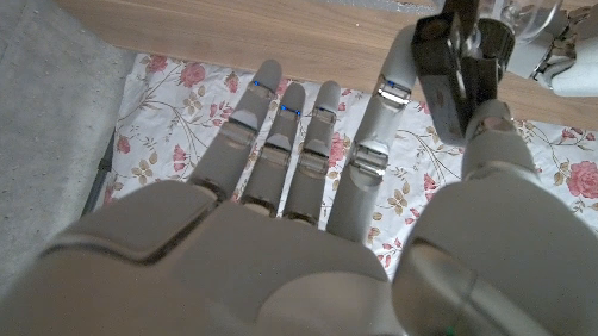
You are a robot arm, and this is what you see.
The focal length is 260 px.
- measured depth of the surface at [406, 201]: 22.9 in
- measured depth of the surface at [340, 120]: 24.2 in
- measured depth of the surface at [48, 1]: 21.5 in
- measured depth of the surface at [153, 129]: 25.6 in
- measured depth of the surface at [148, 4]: 19.2 in
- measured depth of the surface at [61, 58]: 23.1 in
